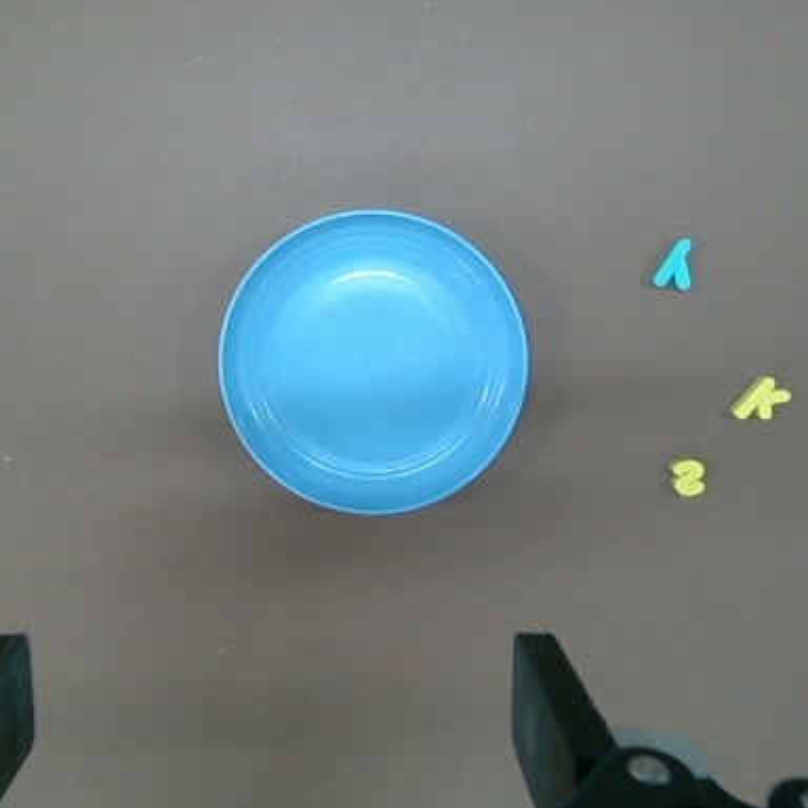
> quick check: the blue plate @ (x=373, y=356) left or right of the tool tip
Right.
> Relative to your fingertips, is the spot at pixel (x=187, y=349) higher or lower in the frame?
Higher.
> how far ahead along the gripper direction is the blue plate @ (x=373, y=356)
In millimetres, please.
380 mm.
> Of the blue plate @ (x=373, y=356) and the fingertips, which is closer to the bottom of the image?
The fingertips.
